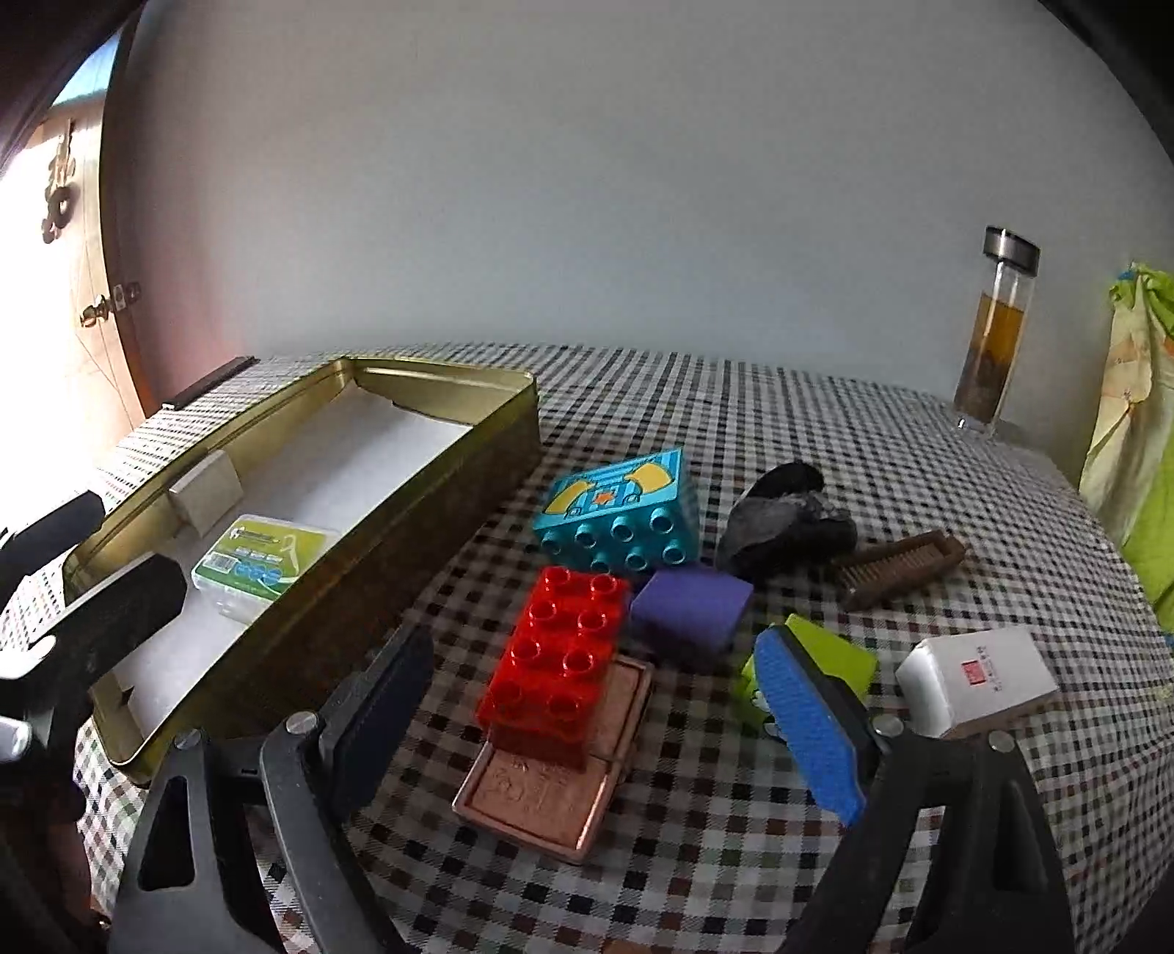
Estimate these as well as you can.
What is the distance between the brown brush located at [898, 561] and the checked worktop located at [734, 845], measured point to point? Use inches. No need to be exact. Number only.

6

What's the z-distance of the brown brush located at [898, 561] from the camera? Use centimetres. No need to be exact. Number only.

19

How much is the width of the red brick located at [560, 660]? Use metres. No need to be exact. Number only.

0.03

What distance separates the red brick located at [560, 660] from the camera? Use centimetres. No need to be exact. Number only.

12

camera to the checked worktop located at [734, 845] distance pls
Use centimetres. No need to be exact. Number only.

11

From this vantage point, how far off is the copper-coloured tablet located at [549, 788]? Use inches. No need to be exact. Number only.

4

